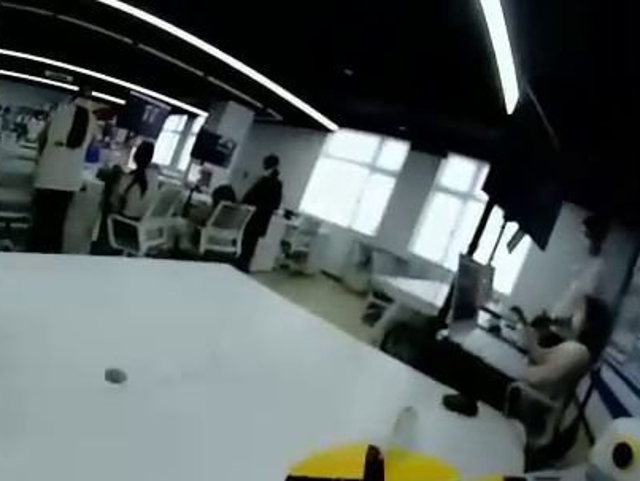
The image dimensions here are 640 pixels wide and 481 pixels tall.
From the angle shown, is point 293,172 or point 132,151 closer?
point 132,151

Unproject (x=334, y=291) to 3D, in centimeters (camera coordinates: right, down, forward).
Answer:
(19.4, 70.0, 460.0)

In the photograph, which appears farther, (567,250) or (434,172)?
(434,172)

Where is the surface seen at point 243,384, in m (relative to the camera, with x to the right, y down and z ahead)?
(-0.141, 0.246, 0.540)

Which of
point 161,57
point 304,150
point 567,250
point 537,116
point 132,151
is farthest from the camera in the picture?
point 304,150

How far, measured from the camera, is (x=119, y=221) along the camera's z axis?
2.261 metres

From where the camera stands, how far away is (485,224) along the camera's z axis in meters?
1.009

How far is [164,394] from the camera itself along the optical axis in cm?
43.2

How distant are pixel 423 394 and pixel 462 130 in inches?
158.39

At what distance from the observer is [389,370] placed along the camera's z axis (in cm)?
79.5

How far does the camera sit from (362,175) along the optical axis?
530.3 cm

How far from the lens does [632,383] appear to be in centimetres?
158.5

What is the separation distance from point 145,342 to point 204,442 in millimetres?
262

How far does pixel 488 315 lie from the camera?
1629mm

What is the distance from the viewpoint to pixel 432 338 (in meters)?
0.997

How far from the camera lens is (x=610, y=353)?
2.376 meters

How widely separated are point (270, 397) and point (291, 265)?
4.304m

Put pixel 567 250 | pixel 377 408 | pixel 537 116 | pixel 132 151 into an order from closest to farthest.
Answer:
1. pixel 377 408
2. pixel 537 116
3. pixel 132 151
4. pixel 567 250

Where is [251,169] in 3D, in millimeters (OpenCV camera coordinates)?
(-1371, -1421, 6482)

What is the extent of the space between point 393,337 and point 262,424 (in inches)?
82.25

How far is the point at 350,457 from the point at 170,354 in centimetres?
55.6

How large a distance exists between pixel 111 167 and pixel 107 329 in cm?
284.2

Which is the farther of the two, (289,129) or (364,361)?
(289,129)
